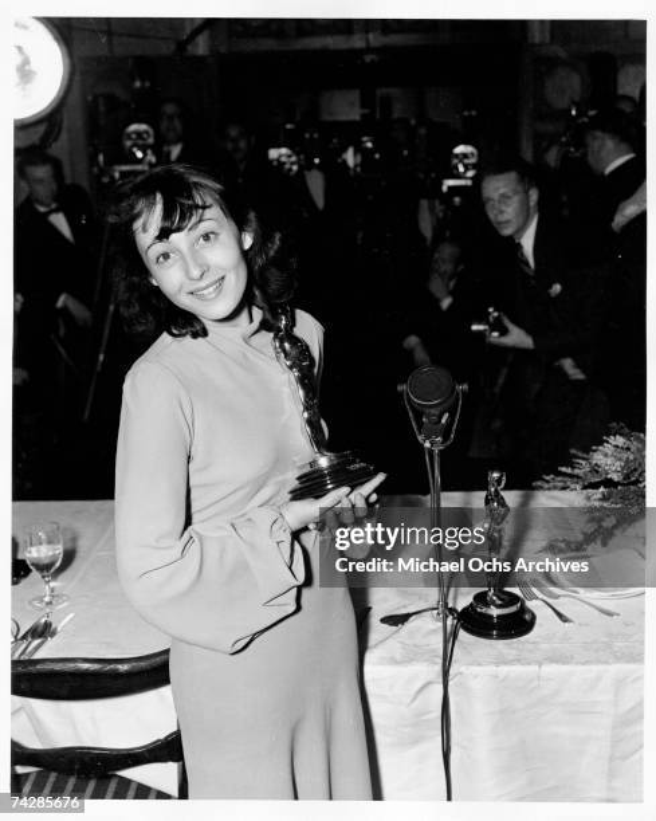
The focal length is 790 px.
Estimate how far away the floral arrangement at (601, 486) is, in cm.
125.4
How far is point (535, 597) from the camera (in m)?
1.182
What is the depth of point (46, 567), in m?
1.218
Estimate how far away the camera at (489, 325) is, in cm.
265.6
